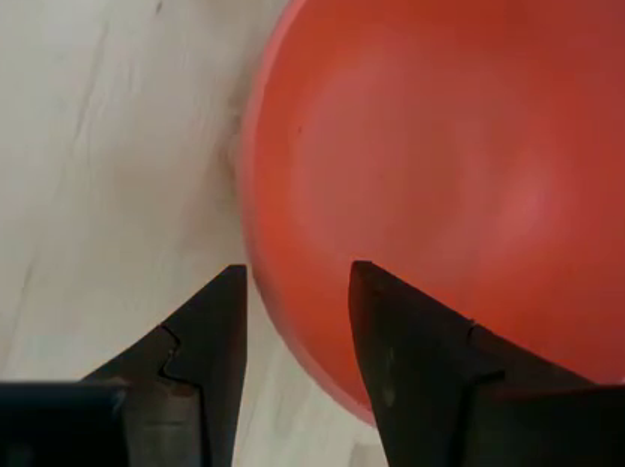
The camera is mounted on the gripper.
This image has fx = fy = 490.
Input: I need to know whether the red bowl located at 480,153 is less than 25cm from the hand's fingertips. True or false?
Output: True
